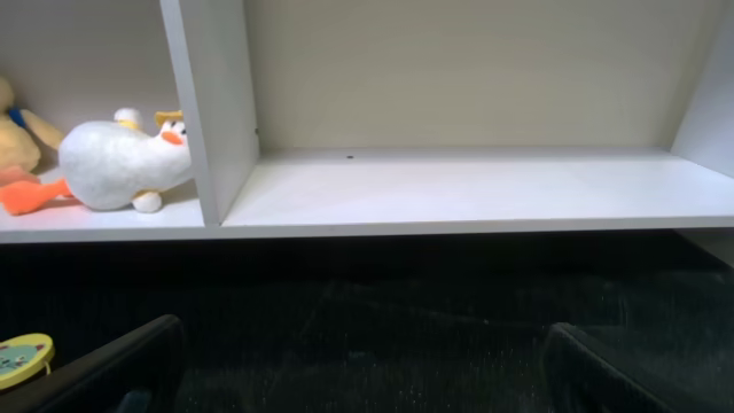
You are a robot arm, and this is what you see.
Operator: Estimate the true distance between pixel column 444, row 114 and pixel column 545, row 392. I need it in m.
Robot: 0.320 metres
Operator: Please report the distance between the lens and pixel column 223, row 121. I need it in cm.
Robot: 33.4 centimetres
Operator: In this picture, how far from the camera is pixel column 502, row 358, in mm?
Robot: 303 millimetres
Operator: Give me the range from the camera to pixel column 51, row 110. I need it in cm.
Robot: 42.1 centimetres
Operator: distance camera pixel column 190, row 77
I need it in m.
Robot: 0.269 metres
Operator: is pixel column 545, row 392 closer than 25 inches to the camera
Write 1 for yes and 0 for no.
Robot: 1
